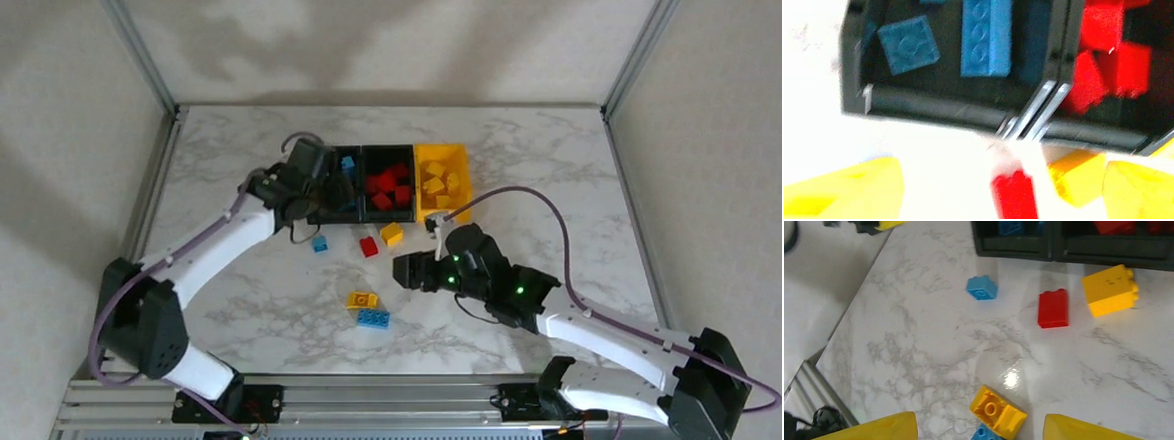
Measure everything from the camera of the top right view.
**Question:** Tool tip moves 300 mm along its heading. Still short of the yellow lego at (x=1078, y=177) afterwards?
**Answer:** Nope.

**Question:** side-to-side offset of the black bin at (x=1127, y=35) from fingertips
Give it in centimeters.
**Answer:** For the black bin at (x=1127, y=35): 11.8 cm to the right.

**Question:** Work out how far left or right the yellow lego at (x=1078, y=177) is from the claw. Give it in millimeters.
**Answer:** It comes to 59 mm to the right.

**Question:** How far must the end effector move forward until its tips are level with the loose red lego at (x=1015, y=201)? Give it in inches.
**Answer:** Approximately 3.7 in.

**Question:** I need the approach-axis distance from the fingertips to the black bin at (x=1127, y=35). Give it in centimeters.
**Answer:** Estimated 21.4 cm.

